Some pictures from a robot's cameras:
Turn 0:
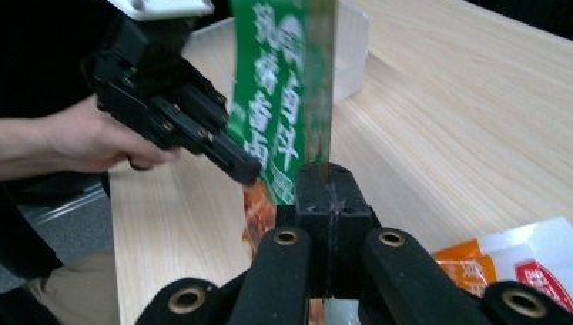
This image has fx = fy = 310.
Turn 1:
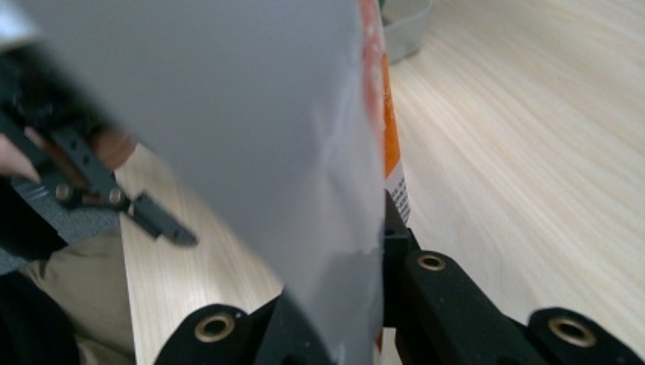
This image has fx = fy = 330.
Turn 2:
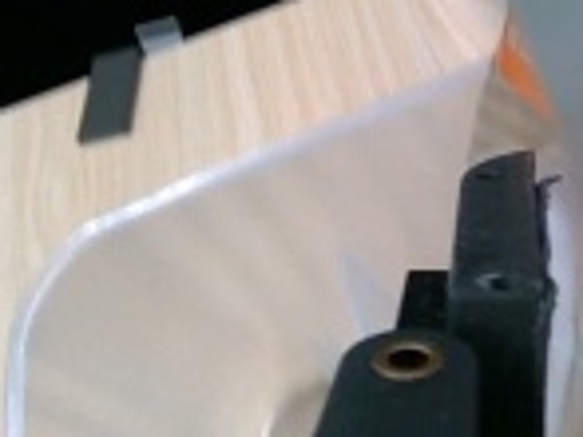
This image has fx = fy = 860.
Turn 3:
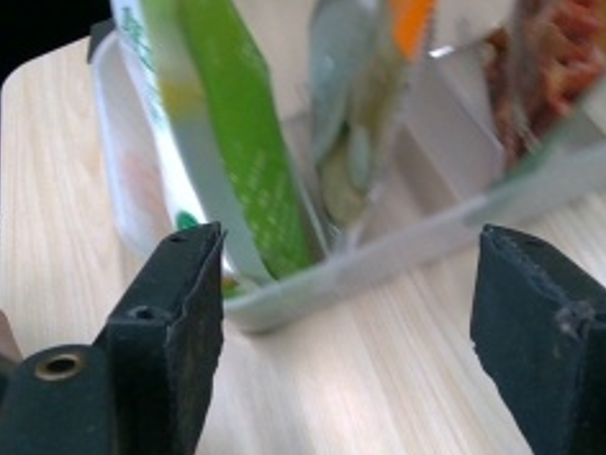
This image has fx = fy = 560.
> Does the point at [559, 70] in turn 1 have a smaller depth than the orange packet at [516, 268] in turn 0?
nope
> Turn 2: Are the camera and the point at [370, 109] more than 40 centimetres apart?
nope
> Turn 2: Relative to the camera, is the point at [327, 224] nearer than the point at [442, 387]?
nope
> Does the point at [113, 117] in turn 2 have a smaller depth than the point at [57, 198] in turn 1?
nope
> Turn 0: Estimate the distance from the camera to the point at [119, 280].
29.0 centimetres
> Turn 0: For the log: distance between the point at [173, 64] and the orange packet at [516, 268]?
28.6 centimetres
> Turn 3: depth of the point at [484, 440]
22.5 centimetres
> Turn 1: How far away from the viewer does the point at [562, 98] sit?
29.3 centimetres
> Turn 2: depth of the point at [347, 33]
33.9 centimetres
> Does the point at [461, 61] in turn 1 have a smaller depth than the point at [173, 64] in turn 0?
nope
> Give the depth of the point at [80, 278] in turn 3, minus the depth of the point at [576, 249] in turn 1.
8.8 centimetres
